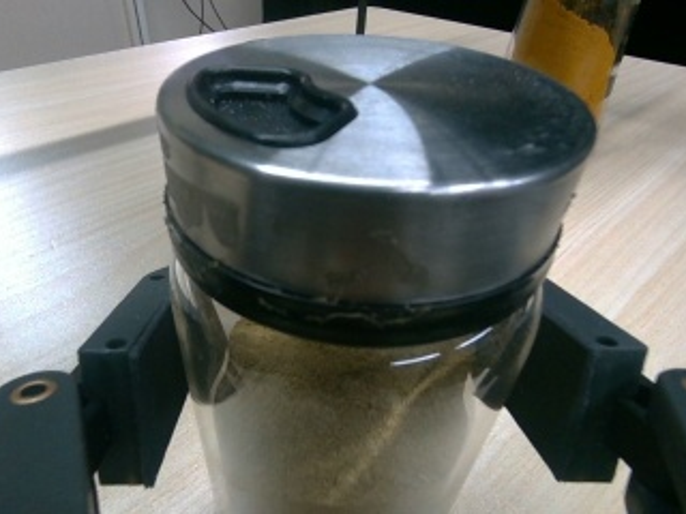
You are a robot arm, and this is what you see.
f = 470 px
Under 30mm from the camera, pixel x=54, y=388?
No.

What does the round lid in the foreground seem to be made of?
Brushed metal, with black plastic parts

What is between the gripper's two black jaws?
The jaws are around a clear jar of pale brown powder.

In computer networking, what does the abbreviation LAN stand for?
Local area network

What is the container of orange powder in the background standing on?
A light wood-grain tabletop

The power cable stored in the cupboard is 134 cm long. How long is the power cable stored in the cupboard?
The power cable is 134 cm long.

